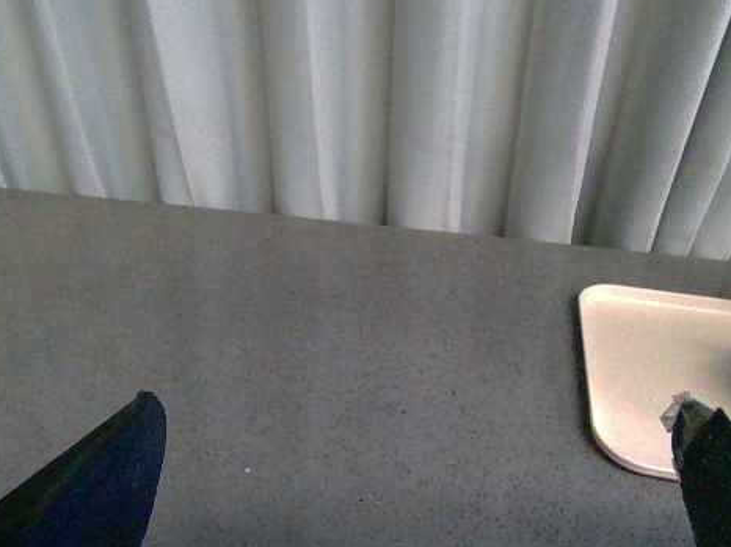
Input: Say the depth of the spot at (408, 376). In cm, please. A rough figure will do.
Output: 48
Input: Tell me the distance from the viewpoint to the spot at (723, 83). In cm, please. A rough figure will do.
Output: 56
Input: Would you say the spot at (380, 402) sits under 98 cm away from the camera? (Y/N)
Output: Y
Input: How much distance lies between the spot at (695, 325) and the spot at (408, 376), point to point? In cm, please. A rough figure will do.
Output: 27
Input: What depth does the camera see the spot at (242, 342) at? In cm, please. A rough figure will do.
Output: 51
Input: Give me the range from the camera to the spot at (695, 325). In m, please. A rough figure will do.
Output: 0.55
